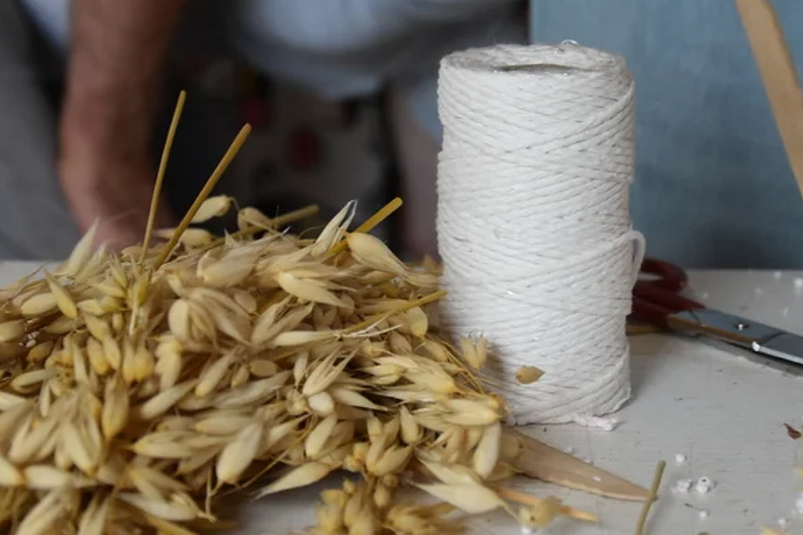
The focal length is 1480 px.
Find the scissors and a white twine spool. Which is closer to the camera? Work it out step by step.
Scissors: at (707, 321), depth ≈ 58.8 cm
White twine spool: at (541, 221), depth ≈ 49.1 cm
Depths: 49.1 < 58.8
Answer: white twine spool
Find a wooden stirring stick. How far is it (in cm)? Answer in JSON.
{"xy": [800, 135], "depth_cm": 43.9}
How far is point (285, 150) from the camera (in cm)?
81.1
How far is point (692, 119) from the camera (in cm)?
74.0
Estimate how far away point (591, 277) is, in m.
0.503
